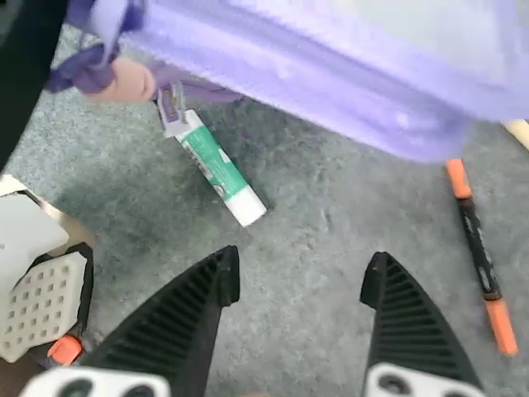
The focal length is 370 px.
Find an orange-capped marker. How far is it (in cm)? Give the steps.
Pixel: (479, 257)
Edges: (454, 159), (510, 355)
Size in the image = √((510 − 454)² + (355 − 159)²) = 204 px
Real size ≈ 13.8 cm
Depth = focal length × real size ÷ size in the image = 370 × 13.8 ÷ 204 = 25.0 cm
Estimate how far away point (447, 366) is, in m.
0.08
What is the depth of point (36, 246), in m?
0.22
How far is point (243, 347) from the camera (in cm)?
26.4
